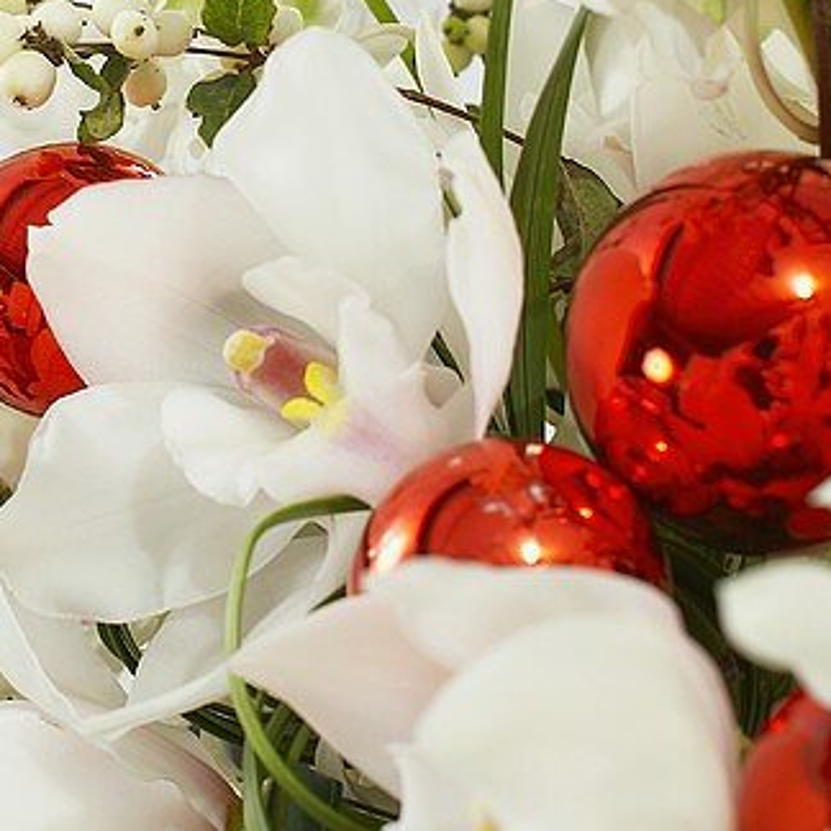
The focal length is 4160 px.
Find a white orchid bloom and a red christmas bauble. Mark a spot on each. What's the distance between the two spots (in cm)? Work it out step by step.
White orchid bloom: at (260, 334), depth ≈ 79.5 cm
Red christmas bauble: at (511, 516), depth ≈ 74.7 cm
Gap in the image plane ≈ 5.1 cm
Depth gap = 79.5 − 74.7 = 4.8 cm
Distance = √(gap in the image plane² + depth gap²) = √(5.1² + 4.8²) = 7.0 cm
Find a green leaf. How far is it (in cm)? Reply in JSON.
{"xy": [565, 70], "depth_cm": 80.0}
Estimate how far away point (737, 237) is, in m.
0.761
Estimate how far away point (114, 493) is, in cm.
80.5
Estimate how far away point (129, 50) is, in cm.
82.3
